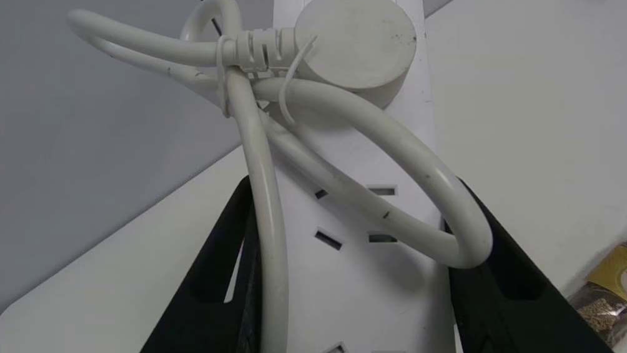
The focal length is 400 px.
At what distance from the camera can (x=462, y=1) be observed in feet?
1.839

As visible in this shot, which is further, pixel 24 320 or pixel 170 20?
pixel 24 320

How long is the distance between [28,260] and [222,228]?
0.461 meters

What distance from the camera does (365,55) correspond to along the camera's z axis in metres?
0.114

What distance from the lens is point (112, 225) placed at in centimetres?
48.4

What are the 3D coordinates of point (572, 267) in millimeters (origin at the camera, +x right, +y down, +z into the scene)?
(214, 75, 327)

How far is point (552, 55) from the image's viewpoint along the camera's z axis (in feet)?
1.514

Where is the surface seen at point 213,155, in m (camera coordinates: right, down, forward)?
(-0.125, -0.025, 0.507)

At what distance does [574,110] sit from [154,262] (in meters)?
0.479

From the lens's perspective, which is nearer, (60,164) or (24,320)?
(60,164)

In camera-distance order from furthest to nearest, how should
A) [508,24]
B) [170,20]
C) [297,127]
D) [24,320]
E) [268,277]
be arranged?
1. [508,24]
2. [24,320]
3. [170,20]
4. [297,127]
5. [268,277]

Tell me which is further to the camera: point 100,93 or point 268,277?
point 100,93

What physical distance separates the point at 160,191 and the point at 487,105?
39.6 centimetres

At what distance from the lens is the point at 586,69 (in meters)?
0.436

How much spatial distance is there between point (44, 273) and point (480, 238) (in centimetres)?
53.5

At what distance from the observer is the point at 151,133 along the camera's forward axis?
43.6 cm

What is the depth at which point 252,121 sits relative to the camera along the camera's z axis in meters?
0.109

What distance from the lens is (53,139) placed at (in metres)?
0.380

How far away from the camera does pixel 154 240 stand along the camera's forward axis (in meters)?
0.470

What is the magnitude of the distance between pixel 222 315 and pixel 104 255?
461mm

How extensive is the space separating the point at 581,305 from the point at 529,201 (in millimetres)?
109

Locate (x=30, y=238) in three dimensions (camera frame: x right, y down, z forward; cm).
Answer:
(-30.7, 6.8, 43.2)

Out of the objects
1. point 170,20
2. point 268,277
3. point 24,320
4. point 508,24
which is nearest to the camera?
point 268,277
